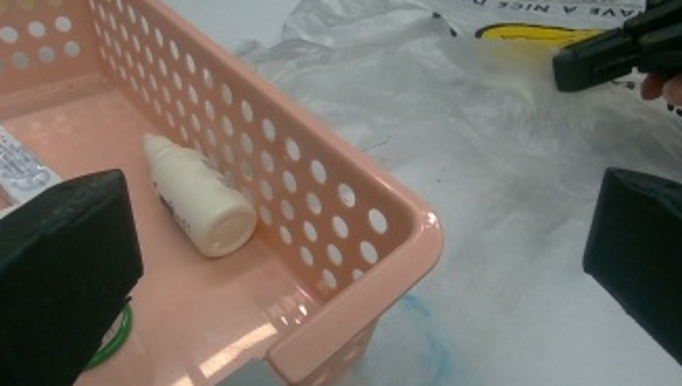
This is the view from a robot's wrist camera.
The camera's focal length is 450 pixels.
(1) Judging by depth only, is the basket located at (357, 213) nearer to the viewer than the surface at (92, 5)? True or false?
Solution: true
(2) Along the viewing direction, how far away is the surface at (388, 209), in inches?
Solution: Around 5.6 in.
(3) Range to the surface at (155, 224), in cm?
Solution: 22.3 cm.
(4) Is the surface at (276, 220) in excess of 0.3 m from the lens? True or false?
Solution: false
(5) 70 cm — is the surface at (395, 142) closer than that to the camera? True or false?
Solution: true
